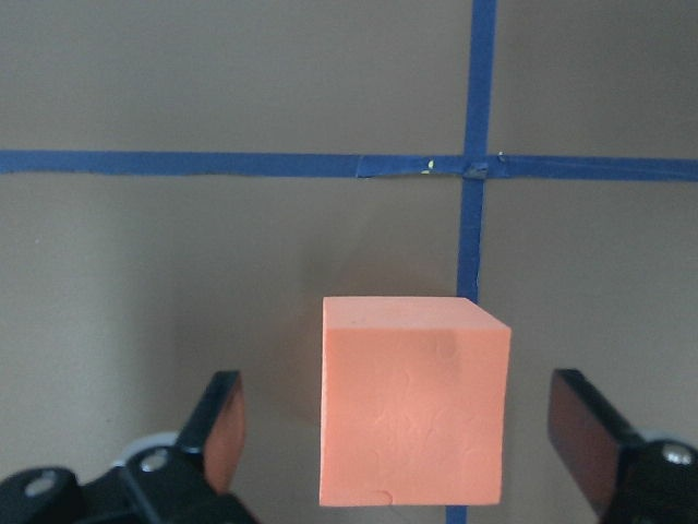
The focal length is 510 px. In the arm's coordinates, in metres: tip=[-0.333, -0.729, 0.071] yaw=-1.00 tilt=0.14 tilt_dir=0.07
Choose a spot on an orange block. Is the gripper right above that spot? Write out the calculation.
Orange block: pixel (416, 365)
Where the gripper would land: (392, 377)
Error right in the image ≈ 0.008 m
Error up in the image ≈ 0.005 m
Image right, in the arm's axes = (cos(yaw), sin(yaw)) = (cos(-1.00), sin(-1.00)) = (0.540, -0.841)
Image up, in the arm's axes = (-sin(yaw), cos(yaw)) = (0.841, 0.540)
Move = error right × image right + error up × image up = 0.008 × (0.540, -0.841) + 0.005 × (0.841, 0.540) = (0.009, -0.004) m
New position = tip + move = (-0.333, -0.729) + (0.009, -0.004) = (-0.324, -0.733) m
Distance to move = √(0.009² + (-0.004)²) = 0.010 m
Lined up (within 0.02 m)? 0.010 < 0.02, so yes
